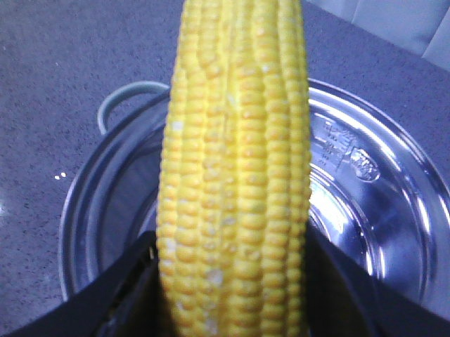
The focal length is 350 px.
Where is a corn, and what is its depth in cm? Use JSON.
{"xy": [233, 196], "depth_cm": 9.3}
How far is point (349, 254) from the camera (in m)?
0.272
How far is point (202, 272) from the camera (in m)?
0.089
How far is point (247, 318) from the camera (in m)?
0.089
